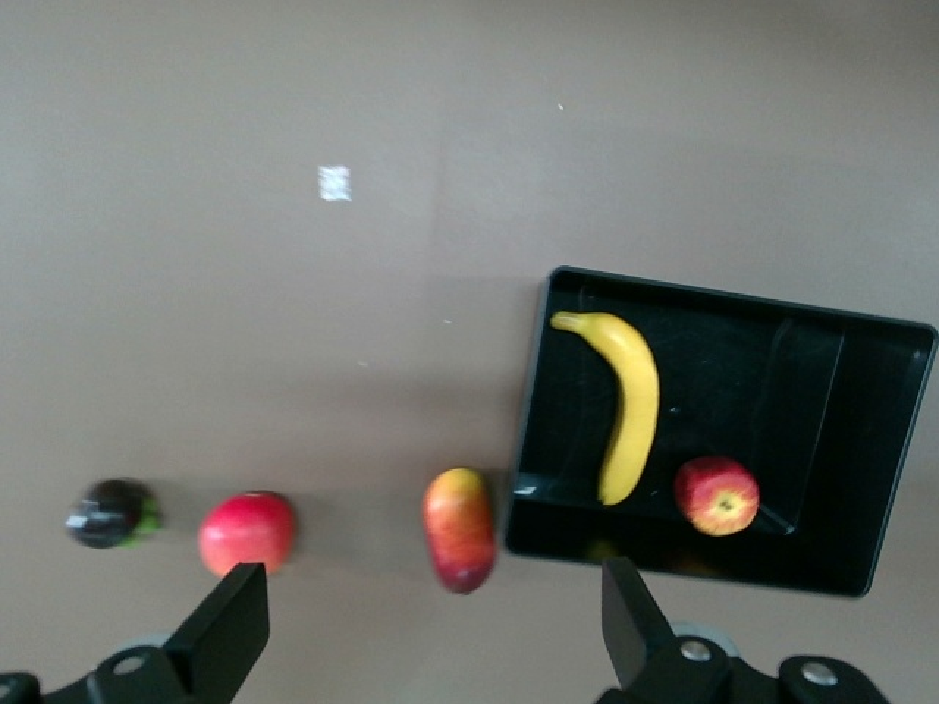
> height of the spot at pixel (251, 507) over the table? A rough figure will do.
4 cm
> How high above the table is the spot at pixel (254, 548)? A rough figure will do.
6 cm
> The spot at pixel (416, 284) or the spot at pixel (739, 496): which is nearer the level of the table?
the spot at pixel (416, 284)
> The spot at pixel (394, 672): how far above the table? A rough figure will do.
0 cm
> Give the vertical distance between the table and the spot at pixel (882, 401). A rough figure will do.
6 cm
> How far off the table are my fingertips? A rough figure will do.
39 cm
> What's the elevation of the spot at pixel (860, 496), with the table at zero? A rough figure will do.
7 cm
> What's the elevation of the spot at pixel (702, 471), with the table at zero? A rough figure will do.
5 cm
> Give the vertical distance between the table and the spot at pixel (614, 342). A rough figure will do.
4 cm
